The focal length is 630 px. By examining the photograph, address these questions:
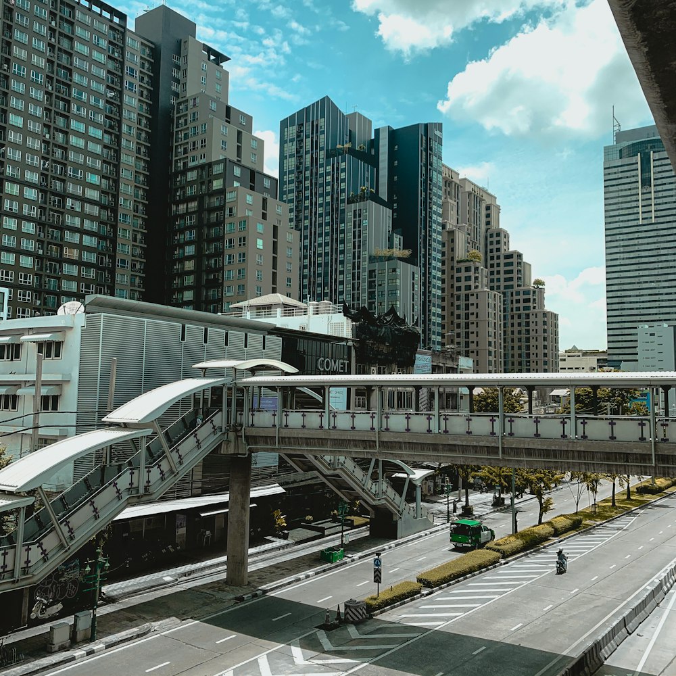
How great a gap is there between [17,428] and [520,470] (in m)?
41.6

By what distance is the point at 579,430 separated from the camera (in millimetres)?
26688

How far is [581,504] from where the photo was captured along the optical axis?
231 ft

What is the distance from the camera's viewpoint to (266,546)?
44.6 metres

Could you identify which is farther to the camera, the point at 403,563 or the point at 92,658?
the point at 403,563

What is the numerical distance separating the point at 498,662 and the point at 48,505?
19967 millimetres

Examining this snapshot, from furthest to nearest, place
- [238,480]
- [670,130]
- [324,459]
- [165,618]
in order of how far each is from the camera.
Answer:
[324,459], [238,480], [165,618], [670,130]

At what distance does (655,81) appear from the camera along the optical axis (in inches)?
331

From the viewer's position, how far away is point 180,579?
37.2m

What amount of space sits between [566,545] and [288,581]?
24759 mm

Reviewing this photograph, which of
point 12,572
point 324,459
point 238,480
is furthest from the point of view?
point 324,459

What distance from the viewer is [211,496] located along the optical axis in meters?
43.8

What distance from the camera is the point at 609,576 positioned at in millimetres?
40719

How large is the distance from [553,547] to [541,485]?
24.7 ft

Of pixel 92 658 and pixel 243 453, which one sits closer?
pixel 92 658

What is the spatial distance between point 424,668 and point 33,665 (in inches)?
618

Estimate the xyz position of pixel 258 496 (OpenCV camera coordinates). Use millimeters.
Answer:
(-5884, 11744, 46500)

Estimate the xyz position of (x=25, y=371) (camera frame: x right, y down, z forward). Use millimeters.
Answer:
(-20796, 2226, 41750)

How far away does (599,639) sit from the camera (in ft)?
85.4

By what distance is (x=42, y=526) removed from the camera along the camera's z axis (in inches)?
1088

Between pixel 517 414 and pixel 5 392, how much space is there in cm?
3286

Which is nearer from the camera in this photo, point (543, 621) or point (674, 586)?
point (543, 621)

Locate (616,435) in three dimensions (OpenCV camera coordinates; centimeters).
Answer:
(1147, 402, 2583)
